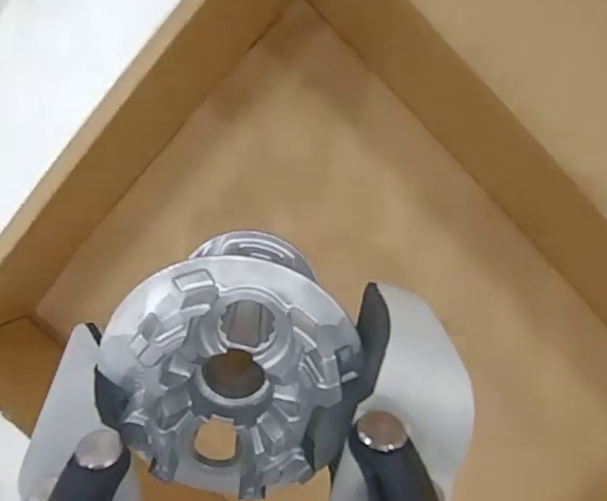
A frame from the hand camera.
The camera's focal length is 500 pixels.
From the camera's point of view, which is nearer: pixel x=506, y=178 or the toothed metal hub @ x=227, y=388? the toothed metal hub @ x=227, y=388
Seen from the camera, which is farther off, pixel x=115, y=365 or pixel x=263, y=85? pixel x=263, y=85
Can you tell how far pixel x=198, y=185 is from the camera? ~24.4 cm
